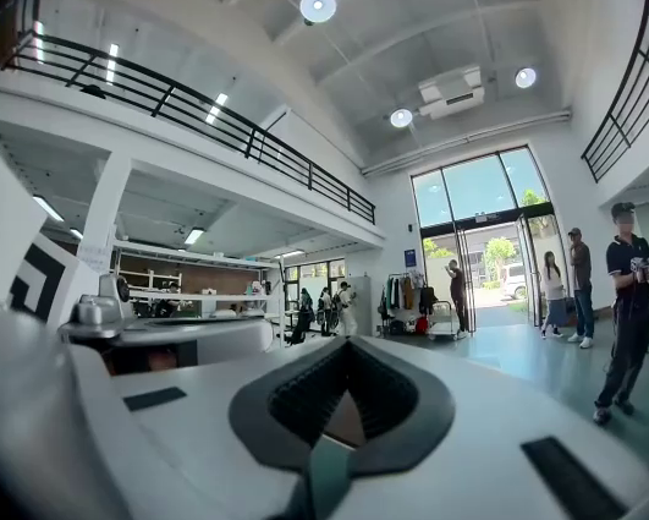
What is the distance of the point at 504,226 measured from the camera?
309.0cm

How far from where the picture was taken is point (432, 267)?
410.4cm

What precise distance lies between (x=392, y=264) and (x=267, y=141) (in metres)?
4.006

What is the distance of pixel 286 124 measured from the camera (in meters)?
3.062

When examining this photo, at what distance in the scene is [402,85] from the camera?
3.005 meters

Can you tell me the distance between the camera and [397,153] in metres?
4.549

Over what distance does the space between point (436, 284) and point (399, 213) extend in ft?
6.951

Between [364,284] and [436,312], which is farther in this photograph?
[364,284]

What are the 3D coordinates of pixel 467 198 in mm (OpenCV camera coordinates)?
(3581, -1518, 3649)

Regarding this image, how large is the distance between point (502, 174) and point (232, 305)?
8.960 metres

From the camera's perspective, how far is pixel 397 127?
4225 millimetres

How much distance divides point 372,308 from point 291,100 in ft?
17.294

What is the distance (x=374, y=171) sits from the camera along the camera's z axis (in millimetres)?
4834

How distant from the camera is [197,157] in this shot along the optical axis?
1.635m

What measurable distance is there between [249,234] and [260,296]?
242.6 centimetres

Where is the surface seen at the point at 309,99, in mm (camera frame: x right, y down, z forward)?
(-434, -3582, 3307)

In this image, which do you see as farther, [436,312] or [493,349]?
[436,312]

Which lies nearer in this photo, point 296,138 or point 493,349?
point 493,349

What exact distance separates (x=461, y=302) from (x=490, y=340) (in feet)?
3.169

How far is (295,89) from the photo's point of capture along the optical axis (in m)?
3.002

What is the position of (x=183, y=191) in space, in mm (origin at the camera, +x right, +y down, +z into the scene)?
(-2045, -934, 2248)
